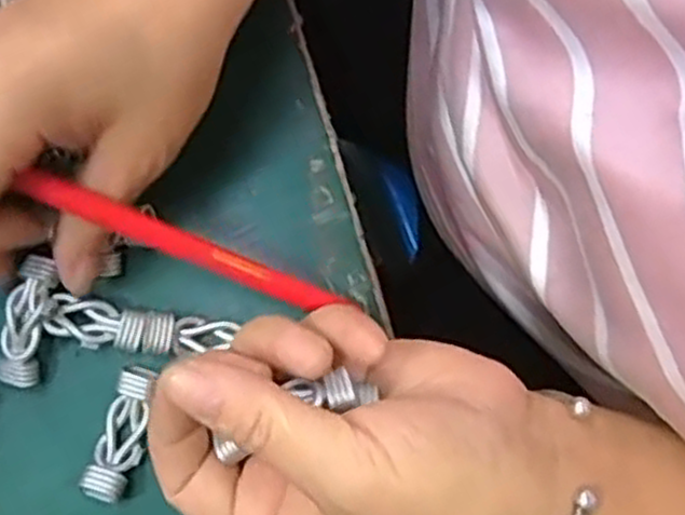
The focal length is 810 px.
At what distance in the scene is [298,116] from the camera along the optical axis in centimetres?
30.6

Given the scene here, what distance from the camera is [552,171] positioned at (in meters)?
0.26

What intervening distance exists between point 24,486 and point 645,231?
221 millimetres

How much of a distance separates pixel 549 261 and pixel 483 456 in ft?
0.30

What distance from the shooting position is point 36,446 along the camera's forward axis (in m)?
0.28

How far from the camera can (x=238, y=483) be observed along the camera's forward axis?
23.8cm

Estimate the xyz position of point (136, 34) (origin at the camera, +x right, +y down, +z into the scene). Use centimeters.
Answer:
(-6.1, -6.6, 23.6)

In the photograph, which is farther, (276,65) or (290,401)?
(276,65)

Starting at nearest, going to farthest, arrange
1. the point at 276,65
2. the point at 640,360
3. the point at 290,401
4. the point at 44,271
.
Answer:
the point at 290,401 → the point at 640,360 → the point at 44,271 → the point at 276,65

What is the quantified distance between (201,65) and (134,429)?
12.7 centimetres

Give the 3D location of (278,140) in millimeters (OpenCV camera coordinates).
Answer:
(-24, -44, 304)

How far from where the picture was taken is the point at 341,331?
0.784 ft

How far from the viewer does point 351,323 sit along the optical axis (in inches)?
9.49

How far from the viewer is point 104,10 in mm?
235

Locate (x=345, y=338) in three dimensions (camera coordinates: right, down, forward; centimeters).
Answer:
(0.1, 2.4, 23.7)

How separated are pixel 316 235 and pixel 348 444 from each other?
0.350ft

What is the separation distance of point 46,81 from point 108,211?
47 mm

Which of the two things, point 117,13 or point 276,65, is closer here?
point 117,13

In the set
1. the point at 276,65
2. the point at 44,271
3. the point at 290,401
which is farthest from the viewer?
the point at 276,65

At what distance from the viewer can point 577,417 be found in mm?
246

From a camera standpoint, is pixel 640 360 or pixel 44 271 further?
pixel 44 271

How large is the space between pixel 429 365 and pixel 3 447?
15.5 cm

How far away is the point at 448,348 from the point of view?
255mm
